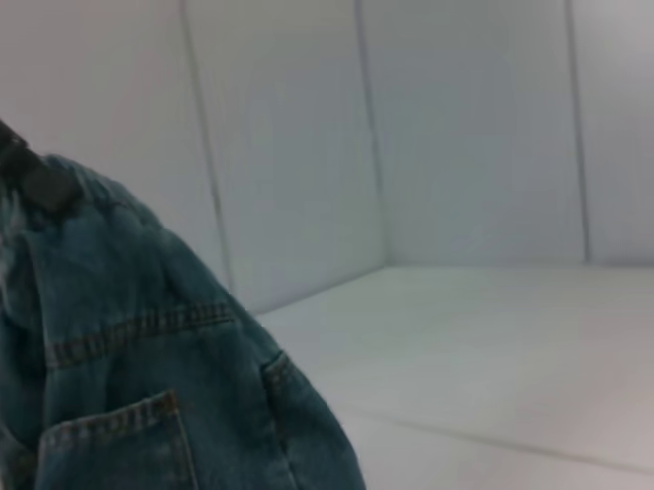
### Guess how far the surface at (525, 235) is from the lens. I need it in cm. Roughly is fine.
102 cm

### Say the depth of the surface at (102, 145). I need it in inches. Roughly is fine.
29 in

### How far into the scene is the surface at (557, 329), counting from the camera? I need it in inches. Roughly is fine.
27 in

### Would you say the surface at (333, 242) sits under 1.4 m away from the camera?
yes

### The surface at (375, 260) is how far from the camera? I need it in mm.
1128 mm

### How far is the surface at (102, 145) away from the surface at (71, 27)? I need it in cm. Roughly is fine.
14 cm

